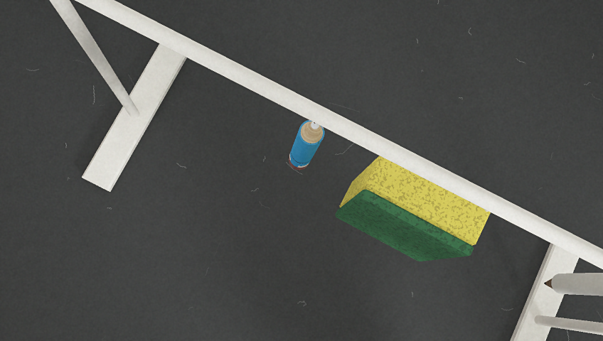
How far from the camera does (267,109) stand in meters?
0.667

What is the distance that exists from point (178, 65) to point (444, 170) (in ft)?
1.270

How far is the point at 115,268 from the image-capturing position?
625mm

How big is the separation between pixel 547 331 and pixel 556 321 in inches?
1.95

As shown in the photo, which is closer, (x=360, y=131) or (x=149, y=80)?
(x=360, y=131)

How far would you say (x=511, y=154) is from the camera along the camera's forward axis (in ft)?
2.239

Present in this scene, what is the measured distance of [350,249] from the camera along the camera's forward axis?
649 mm

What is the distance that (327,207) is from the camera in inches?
25.78

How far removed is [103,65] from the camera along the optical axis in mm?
484

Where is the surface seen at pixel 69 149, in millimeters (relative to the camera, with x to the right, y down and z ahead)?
(-235, -21, 641)

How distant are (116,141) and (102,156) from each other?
2.1cm

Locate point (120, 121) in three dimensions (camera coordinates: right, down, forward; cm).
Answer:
(-18.2, -4.9, 63.8)

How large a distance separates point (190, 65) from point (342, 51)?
0.533 ft

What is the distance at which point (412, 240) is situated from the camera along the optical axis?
0.399 metres

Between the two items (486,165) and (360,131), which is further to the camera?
(486,165)

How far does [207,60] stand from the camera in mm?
342

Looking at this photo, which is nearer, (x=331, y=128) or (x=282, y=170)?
(x=331, y=128)

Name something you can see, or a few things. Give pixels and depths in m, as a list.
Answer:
- sponge [412,213]: 0.359 m
